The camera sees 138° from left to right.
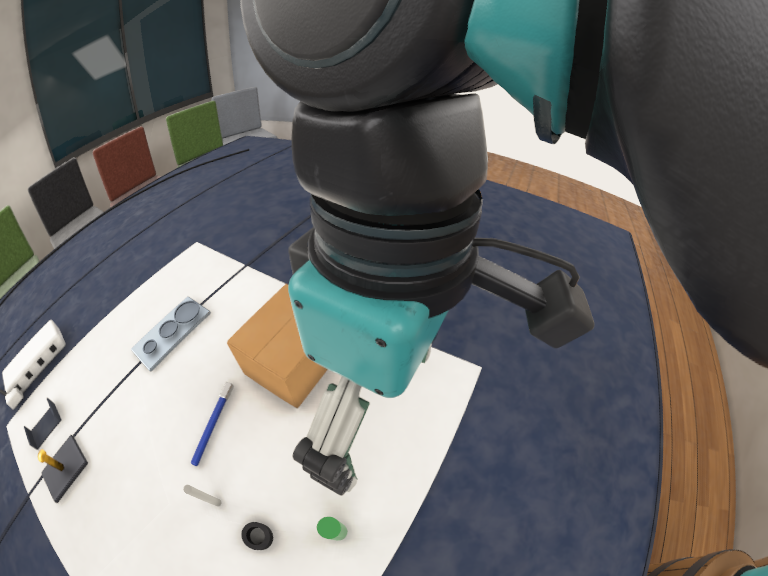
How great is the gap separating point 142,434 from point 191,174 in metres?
1.143

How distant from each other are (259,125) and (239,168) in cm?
185.5

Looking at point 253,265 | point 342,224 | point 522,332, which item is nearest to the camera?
point 342,224

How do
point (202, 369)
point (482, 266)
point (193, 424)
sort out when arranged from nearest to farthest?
point (482, 266) < point (193, 424) < point (202, 369)

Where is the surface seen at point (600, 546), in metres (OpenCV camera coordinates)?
(0.318, 0.380, 0.279)

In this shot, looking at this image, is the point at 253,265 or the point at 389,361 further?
the point at 253,265

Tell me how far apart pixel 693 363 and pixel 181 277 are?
2619 mm

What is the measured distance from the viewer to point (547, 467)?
388 mm

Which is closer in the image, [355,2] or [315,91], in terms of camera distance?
[355,2]

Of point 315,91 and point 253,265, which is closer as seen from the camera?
point 315,91

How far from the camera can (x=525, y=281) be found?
12.7 centimetres

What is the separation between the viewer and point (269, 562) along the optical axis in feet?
0.933

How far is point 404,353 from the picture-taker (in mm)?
105

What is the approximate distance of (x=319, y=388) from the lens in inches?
19.20

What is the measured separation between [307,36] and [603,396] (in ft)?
2.123

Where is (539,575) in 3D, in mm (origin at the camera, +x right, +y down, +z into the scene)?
(209, 387, 267)

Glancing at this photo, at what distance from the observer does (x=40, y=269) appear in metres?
0.687

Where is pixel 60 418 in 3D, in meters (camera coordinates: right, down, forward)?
(-0.641, 0.259, 0.358)

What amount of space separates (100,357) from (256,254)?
454 mm

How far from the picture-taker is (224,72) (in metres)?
2.602

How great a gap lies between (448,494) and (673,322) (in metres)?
2.288

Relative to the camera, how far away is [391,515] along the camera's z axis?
0.347 m

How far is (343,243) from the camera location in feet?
0.319
